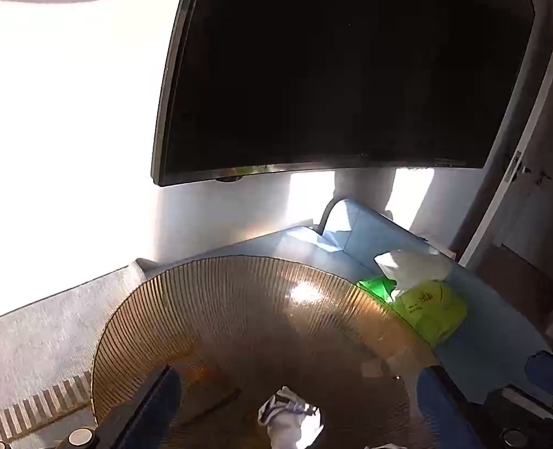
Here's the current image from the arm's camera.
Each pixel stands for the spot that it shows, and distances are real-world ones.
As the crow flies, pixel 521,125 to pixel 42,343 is 196.0 centimeters.
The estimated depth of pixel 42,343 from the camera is 24.1 centimeters.
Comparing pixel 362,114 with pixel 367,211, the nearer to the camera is pixel 362,114.
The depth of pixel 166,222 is 36.1 centimeters.
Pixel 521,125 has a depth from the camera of 136.0 centimeters.
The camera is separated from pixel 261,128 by 24.0 centimeters.
